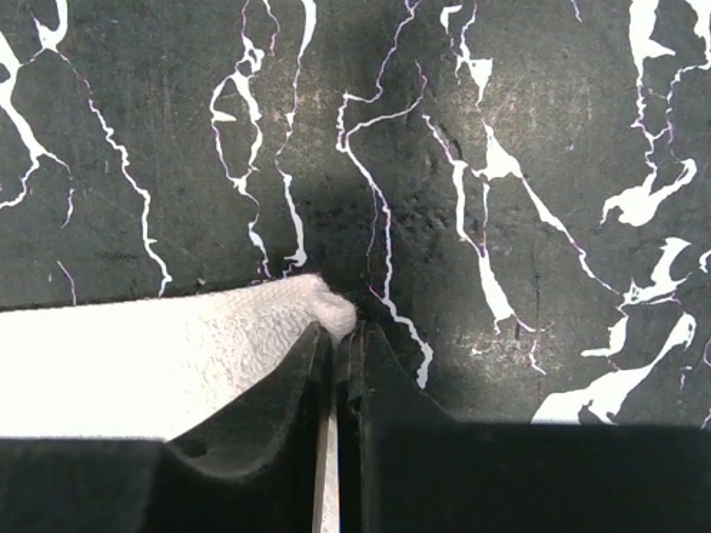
Seen from the camera, the spot at (625, 173) lies at a depth of 140 millimetres.
From the look of it, the spot at (491, 46) is 134 millimetres from the camera.
Seen from the camera, the spot at (475, 416) lies at a depth of 157 millimetres.
The camera is separated from the spot at (428, 123) by 139 millimetres.
Along the camera's viewing axis, the spot at (189, 223) is 148 millimetres out.
Seen from the camera, the spot at (89, 30) lies at a depth of 138 millimetres.
Going straight from the spot at (428, 123) to the spot at (625, 173) covers 47 millimetres.
The spot at (233, 113) appears at a camera distance of 141 millimetres.
